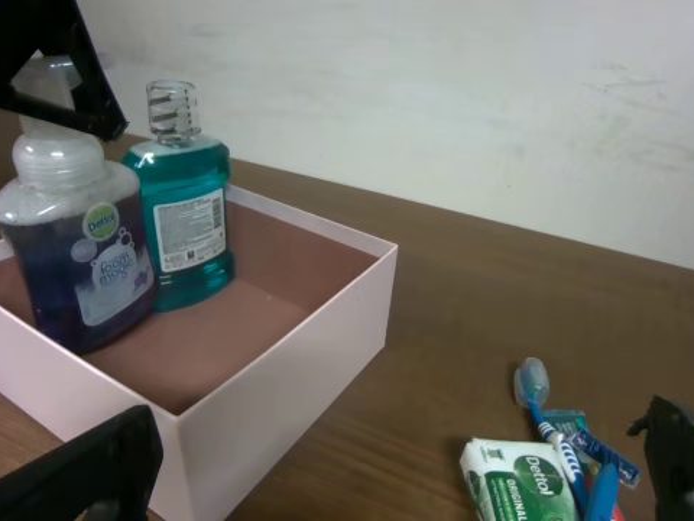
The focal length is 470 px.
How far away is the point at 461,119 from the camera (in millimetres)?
565

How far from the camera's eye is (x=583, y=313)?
0.434 metres

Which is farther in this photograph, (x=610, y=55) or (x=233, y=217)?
(x=610, y=55)

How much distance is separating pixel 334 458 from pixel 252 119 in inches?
21.05

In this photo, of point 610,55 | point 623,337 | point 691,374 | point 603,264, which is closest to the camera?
point 691,374

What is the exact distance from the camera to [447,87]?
556mm

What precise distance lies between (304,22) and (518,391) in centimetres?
50.7

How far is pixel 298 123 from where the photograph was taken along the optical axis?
0.662m

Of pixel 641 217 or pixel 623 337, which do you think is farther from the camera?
pixel 641 217

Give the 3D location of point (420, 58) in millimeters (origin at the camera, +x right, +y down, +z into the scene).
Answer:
(88, -242, 554)

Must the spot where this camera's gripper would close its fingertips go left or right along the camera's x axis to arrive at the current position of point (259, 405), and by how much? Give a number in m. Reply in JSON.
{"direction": "left", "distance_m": 0.050}

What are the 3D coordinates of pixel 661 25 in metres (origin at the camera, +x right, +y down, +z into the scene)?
(0.316, -0.236, 0.442)

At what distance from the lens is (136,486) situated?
0.085 m

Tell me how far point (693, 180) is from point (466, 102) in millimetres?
270

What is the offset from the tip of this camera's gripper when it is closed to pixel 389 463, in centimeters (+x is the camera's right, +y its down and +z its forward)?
(1.9, 8.7, 18.6)

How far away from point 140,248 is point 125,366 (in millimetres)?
85

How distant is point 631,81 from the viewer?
474 millimetres

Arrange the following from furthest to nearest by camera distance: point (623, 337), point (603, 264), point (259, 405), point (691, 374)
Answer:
point (603, 264), point (623, 337), point (691, 374), point (259, 405)

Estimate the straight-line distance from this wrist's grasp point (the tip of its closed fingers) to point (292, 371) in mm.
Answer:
164

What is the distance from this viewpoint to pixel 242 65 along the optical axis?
0.657 metres

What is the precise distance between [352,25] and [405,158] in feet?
0.573

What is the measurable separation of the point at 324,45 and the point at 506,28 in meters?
0.225

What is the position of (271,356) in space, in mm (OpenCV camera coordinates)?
(-36, 46, 228)

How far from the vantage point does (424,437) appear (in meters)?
0.298

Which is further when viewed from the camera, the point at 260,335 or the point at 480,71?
the point at 480,71

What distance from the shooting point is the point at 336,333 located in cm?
28.5

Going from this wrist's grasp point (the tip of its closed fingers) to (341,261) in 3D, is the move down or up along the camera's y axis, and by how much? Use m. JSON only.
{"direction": "up", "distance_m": 0.034}
